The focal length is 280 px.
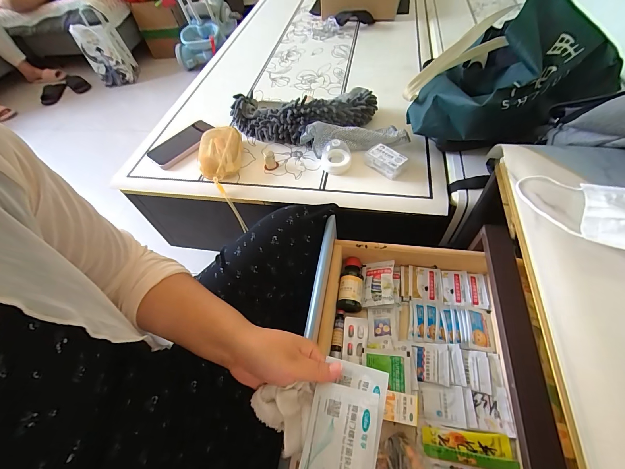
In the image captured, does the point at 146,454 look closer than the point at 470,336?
Yes

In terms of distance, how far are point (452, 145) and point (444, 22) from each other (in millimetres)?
791

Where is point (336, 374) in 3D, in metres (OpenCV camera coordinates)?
(0.024, 0.136, 0.277)

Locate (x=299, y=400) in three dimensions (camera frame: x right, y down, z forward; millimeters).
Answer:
(-13, 171, 294)

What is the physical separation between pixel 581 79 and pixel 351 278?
1.563 ft

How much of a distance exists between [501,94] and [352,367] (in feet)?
1.446

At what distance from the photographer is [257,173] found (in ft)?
1.952

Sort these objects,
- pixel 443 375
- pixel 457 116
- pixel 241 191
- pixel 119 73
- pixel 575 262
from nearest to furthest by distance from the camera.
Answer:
1. pixel 575 262
2. pixel 443 375
3. pixel 457 116
4. pixel 241 191
5. pixel 119 73

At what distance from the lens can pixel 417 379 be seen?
436 mm

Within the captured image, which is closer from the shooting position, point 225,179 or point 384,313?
point 384,313

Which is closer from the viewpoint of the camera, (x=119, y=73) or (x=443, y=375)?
(x=443, y=375)

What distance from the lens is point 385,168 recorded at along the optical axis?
0.548 m

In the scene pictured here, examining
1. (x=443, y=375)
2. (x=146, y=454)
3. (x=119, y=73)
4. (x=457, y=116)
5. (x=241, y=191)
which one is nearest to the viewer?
(x=146, y=454)

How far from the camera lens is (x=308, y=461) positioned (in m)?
0.253

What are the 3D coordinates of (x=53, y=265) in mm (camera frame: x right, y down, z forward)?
(-205, 25, 226)

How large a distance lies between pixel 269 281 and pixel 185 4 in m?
1.977

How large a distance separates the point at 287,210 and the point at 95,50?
81.92 inches

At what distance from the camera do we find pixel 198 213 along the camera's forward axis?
2.192 feet

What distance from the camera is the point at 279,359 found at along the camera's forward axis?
280mm

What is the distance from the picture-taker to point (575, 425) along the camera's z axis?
0.218 metres

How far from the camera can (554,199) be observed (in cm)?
31.4

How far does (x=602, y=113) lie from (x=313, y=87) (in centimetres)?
63.1

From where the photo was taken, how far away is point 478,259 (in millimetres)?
482
